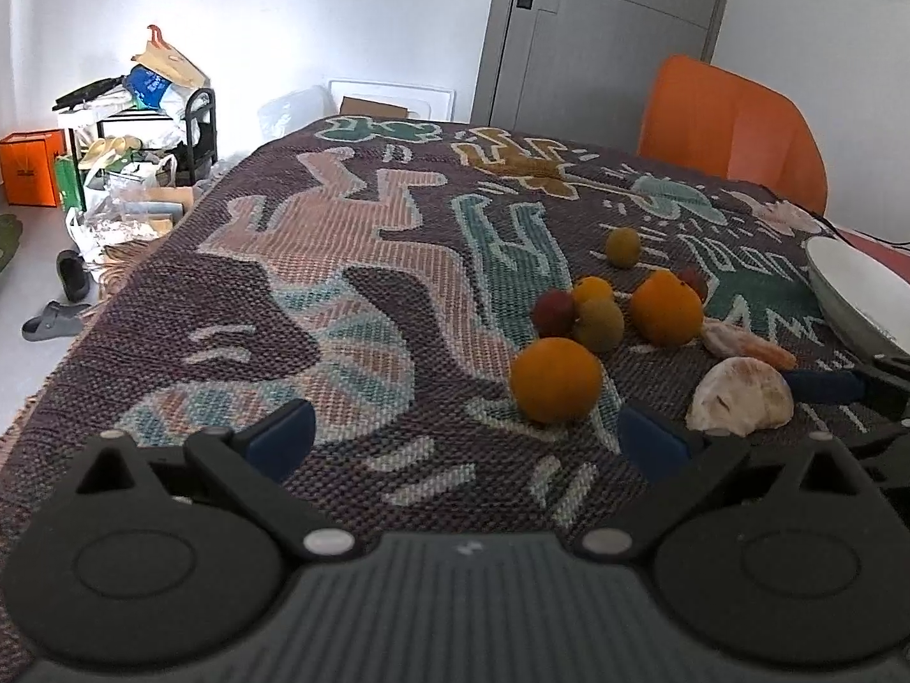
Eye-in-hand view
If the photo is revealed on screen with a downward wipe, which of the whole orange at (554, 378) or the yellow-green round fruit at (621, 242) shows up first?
The yellow-green round fruit.
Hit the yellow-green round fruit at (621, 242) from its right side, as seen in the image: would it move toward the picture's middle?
Yes.
